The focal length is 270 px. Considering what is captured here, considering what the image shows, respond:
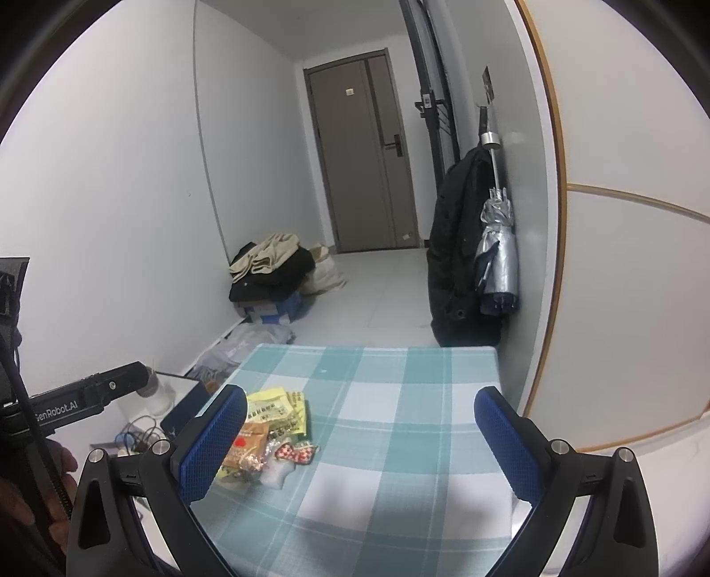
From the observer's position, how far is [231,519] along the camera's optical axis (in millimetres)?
204

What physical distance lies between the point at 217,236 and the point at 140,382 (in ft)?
4.528

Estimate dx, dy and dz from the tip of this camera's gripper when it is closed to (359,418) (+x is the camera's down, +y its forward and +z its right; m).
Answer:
(0.103, 0.197, -0.004)

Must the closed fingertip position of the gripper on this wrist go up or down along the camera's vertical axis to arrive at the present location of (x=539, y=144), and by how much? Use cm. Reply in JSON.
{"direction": "up", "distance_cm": 23.3}

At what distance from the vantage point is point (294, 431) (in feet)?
0.925

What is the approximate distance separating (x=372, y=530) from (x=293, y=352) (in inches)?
13.43

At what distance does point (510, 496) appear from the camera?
0.613 feet

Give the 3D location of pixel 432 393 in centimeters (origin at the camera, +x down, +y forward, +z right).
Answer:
(11.2, 34.1, 9.3)

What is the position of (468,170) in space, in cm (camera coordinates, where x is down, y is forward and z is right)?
(-25.6, 43.5, 19.8)

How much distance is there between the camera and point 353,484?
0.242 m

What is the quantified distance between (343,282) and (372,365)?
1.521 metres

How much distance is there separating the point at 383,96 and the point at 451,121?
1276 mm

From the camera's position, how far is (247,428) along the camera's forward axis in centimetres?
27.7

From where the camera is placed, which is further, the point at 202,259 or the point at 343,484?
the point at 202,259

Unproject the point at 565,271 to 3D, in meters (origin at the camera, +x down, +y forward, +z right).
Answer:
(-0.048, 0.282, 0.264)

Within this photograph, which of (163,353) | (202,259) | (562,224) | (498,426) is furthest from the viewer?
(202,259)

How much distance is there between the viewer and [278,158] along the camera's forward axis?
1.800m

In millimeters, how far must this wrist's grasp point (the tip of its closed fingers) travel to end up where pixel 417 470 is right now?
185

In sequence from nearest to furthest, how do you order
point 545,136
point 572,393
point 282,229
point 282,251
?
1. point 545,136
2. point 572,393
3. point 282,251
4. point 282,229

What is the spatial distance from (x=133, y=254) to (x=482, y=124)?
1243 mm

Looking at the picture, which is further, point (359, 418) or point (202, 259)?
point (202, 259)

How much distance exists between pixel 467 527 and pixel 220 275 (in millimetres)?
1476

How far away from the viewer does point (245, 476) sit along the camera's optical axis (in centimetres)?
25.8

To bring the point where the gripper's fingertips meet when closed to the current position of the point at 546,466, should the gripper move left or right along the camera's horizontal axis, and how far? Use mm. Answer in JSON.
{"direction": "right", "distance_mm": 51}

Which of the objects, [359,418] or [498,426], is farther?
[359,418]

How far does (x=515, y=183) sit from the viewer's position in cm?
37.0

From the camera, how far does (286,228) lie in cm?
197.2
